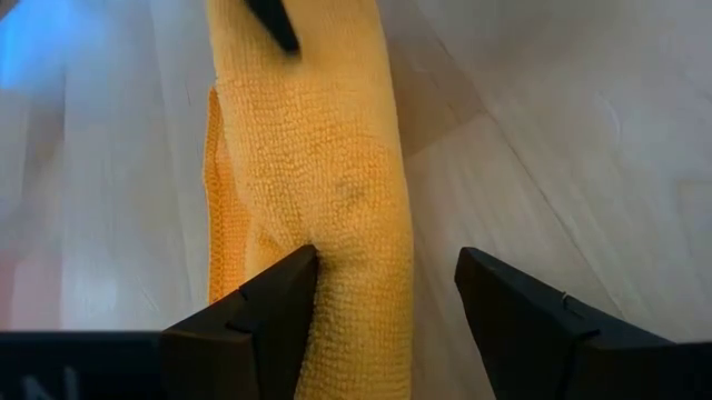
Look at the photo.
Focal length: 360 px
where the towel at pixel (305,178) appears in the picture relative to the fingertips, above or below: above
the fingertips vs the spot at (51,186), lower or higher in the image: lower
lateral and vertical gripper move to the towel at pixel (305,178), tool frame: 2.6 cm to the left and 2.6 cm up
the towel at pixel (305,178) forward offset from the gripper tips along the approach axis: 0.7 cm
